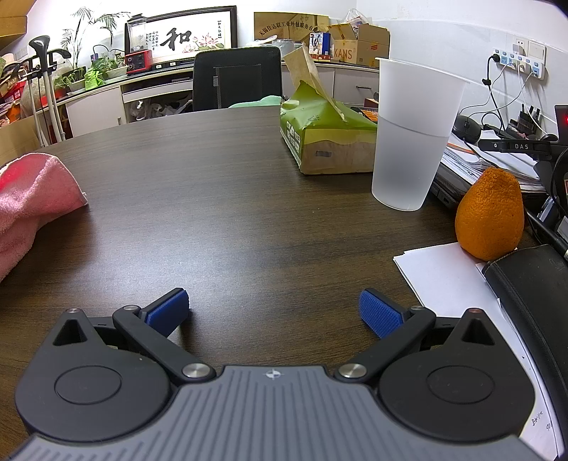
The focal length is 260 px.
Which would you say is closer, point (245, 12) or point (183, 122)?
point (183, 122)

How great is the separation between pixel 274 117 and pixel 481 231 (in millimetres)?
406

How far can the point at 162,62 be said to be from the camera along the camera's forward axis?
1.46 m

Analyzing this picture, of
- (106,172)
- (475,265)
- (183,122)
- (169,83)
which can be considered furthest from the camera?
(169,83)

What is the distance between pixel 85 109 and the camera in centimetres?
117.0

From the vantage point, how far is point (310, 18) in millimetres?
1521

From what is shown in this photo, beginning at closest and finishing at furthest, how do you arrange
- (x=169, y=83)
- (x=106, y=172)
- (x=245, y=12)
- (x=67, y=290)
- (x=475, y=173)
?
(x=67, y=290), (x=475, y=173), (x=106, y=172), (x=169, y=83), (x=245, y=12)

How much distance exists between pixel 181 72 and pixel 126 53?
0.71m

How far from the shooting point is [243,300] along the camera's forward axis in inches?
6.24

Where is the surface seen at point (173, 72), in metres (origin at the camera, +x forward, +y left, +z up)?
(1.203, 0.564, 0.892)

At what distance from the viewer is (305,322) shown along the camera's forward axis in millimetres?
146

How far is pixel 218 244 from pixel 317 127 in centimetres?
15.5

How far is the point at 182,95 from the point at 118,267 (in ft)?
5.48

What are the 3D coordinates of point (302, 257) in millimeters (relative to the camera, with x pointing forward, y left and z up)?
(187, -19, -18)

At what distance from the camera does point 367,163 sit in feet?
0.92

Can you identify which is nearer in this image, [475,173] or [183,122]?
[475,173]

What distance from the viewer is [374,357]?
0.06 m

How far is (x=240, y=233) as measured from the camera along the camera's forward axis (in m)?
0.21

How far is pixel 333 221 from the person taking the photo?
0.721 feet

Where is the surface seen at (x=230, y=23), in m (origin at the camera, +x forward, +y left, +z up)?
(1.477, 0.330, 1.540)

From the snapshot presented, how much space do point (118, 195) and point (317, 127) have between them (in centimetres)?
22.6

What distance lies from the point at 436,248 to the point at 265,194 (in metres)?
0.16
